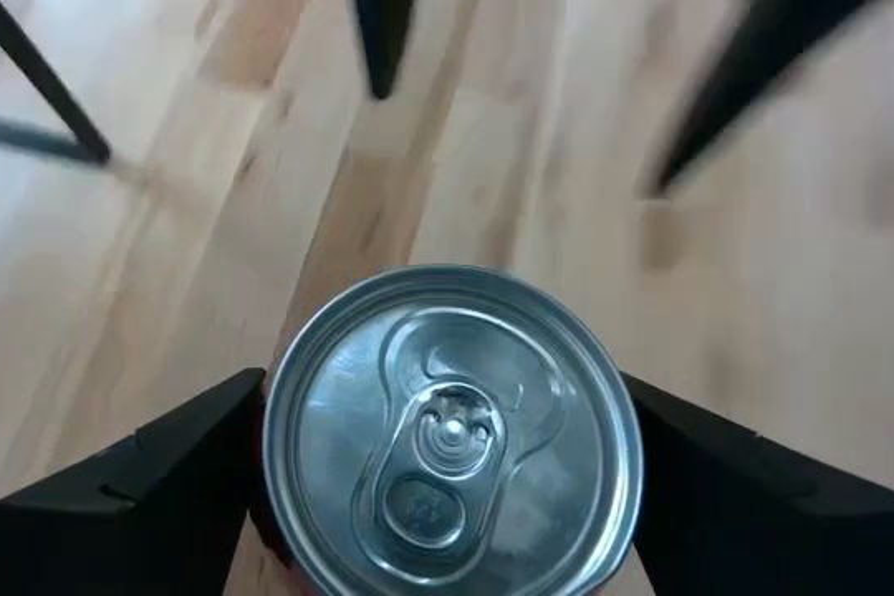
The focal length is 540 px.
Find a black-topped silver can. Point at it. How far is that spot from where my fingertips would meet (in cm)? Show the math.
Where the fingertips would meet: at (432, 396), depth ≈ 11.0 cm
Black-topped silver can: at (454, 462), depth ≈ 8.0 cm
Forward = object depth − fingertip depth = 8.0 − 11.0 = -3.0 cm
Right of the fingertips ≈ 0.1 cm
Down from the fingertips ≈ 0.5 cm
Straight-line distance = √(forward² + right² + down²) = √((-3.0)² + 0.1² + 0.5²) = 3.0 cm
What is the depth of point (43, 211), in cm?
24.0
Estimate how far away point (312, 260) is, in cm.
23.6
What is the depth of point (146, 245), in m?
0.236
